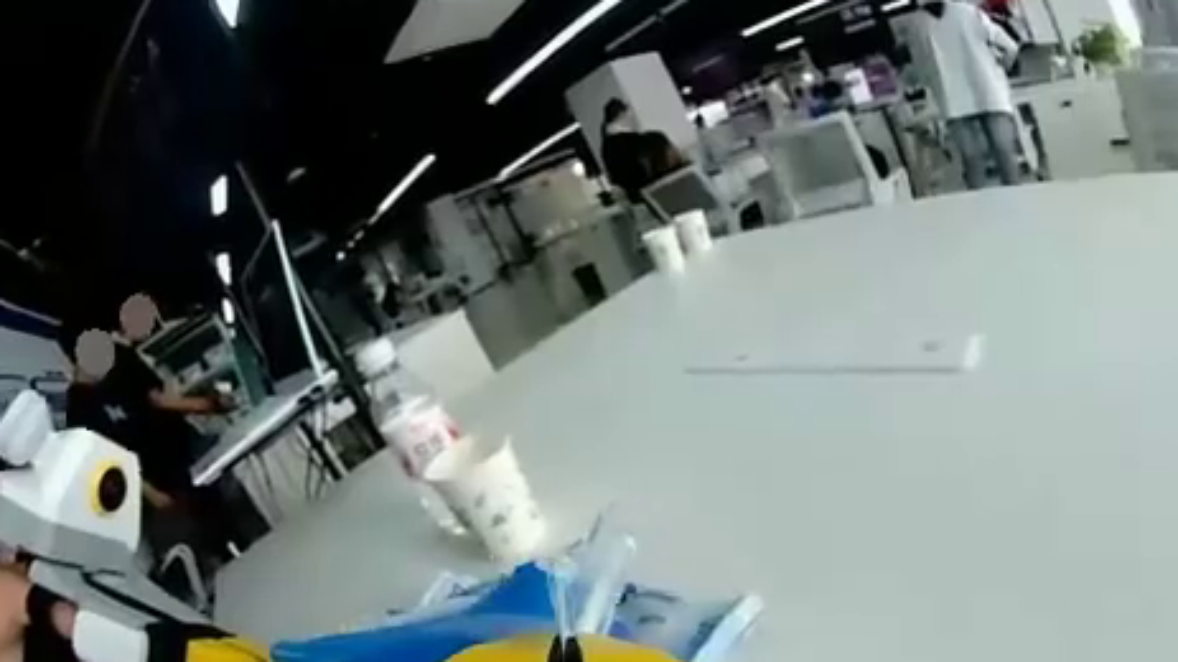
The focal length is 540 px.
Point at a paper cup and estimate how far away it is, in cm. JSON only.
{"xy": [474, 477], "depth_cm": 36.0}
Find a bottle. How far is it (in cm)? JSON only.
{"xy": [418, 429], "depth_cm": 42.5}
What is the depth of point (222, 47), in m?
0.487
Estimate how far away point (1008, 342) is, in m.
0.305
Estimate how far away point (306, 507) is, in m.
0.743
